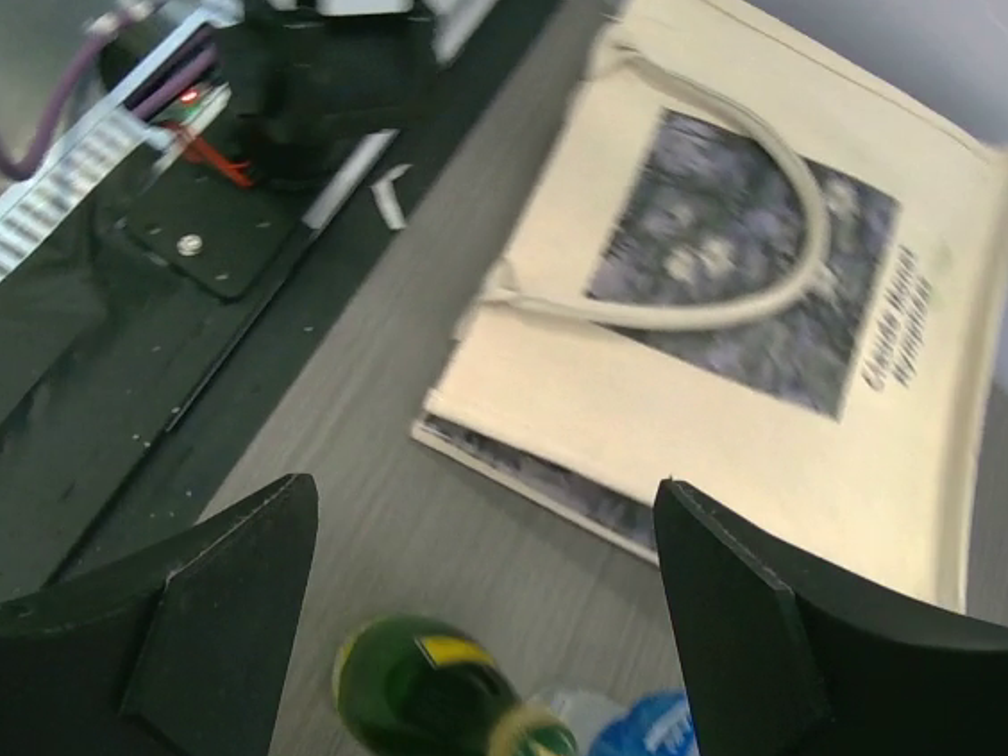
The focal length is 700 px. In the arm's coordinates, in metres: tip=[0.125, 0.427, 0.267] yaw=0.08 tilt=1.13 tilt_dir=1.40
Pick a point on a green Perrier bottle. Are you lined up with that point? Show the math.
Green Perrier bottle: at (424, 696)
Going straight down, the gripper lands at: (265, 527)
Error right in the image ≈ 0.045 m
Error up in the image ≈ -0.068 m
Image right, in the arm's axes = (cos(yaw), sin(yaw)) = (cos(0.08), sin(0.08)) = (0.997, 0.080)
Image up, in the arm's axes = (-sin(yaw), cos(yaw)) = (-0.080, 0.997)
Move = error right × image right + error up × image up = 0.045 × (0.997, 0.080) + (-0.068) × (-0.080, 0.997) = (0.050, -0.064) m
New position = tip + move = (0.125, 0.427) + (0.050, -0.064) = (0.175, 0.363) m
Distance to move = √(0.050² + (-0.064)²) = 0.081 m
Lined up (within 0.02 m)? 0.081 ≥ 0.02, so no
